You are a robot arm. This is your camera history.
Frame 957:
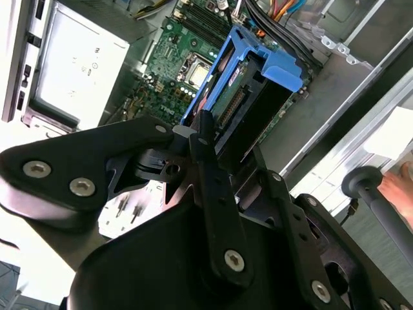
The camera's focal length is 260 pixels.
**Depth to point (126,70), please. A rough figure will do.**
It's about 315 millimetres away.

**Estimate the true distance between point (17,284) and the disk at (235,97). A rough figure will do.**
Roughly 2594 millimetres.

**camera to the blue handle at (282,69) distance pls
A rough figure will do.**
112 millimetres from the camera.

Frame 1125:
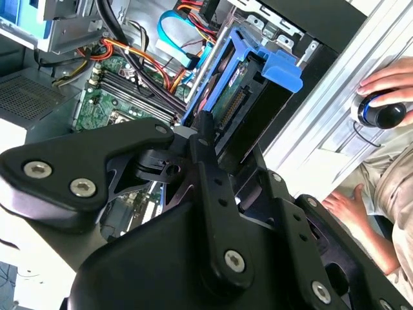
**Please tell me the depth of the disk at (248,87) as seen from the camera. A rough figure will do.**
Somewhere near 124 millimetres.

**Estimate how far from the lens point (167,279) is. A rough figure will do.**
It's about 60 millimetres away.

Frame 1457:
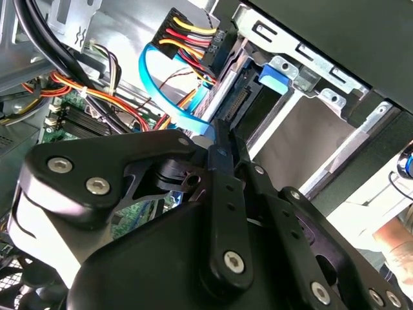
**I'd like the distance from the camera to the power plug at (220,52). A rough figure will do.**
It's about 116 millimetres away.

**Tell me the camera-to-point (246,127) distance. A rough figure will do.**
I'd estimate 166 millimetres.

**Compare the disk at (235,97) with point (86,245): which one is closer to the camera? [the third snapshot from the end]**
Point (86,245) is the nearer one.

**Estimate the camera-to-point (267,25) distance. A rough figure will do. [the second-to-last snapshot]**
Around 241 millimetres.

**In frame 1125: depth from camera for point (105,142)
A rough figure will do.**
Approximately 87 millimetres.

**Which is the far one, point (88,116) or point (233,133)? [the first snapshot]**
Point (88,116) is deeper.

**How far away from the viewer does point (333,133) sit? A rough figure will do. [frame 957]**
That's 296 millimetres.

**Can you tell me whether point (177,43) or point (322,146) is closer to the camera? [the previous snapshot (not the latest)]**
Point (177,43).

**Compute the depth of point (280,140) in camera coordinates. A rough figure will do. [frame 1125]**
It's about 478 millimetres away.

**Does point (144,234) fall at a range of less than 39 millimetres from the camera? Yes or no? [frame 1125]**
no

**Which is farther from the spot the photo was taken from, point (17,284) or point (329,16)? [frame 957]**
Point (17,284), I'd say.

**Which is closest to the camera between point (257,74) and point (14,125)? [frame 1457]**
point (257,74)

